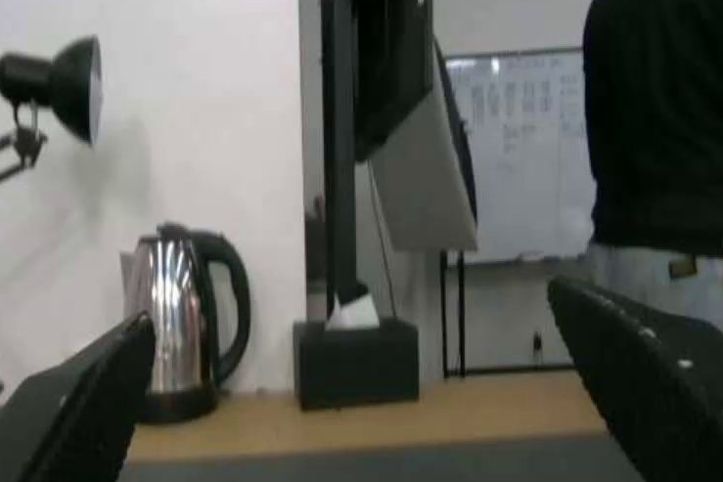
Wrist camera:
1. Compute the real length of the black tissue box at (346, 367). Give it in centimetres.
20cm.
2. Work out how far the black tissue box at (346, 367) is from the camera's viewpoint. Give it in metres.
0.74m.
